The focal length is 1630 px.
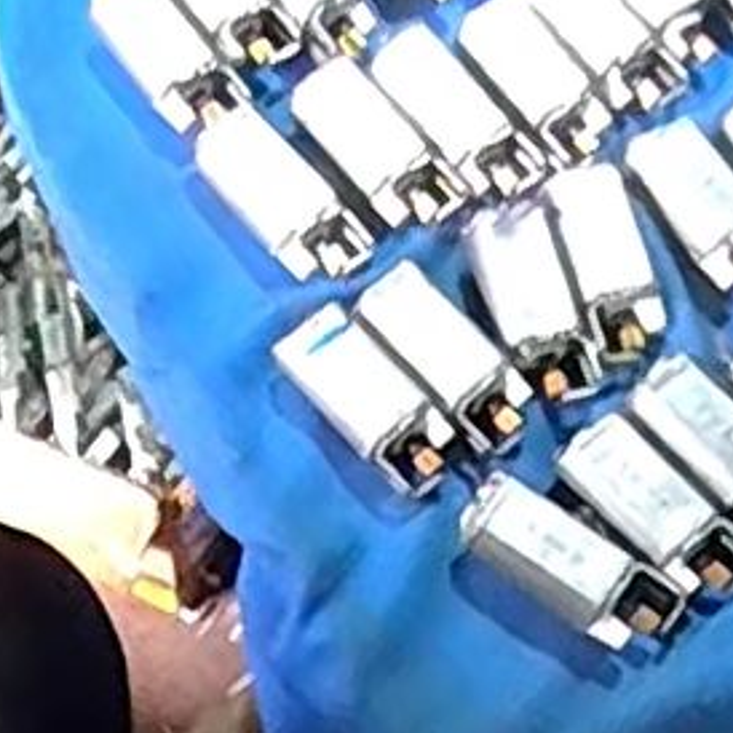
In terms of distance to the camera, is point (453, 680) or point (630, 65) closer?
point (453, 680)

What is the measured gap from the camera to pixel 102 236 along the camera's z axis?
1.289 feet

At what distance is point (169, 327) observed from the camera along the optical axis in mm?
381

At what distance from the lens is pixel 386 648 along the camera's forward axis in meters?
0.352

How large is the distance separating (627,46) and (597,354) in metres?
0.083

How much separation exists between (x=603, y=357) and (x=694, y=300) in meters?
0.028

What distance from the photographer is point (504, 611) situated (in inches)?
14.10

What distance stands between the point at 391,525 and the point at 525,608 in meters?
0.035

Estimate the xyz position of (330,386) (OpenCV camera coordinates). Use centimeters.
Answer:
(-0.8, 0.5, 36.6)

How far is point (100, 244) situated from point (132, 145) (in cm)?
2.6

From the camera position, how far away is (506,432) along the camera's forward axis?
36.8cm

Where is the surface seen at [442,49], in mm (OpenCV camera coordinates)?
(19, -78, 409)

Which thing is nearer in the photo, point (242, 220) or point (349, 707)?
point (349, 707)

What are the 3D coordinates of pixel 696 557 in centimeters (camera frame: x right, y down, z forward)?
(7.2, 4.2, 35.6)

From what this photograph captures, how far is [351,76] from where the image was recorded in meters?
0.402

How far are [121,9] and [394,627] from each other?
16.9 cm

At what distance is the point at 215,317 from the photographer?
38.2 cm

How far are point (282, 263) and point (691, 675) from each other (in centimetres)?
13.0

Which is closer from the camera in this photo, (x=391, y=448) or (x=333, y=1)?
(x=391, y=448)

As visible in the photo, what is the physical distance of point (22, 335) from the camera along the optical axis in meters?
1.024

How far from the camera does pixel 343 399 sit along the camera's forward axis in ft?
1.194
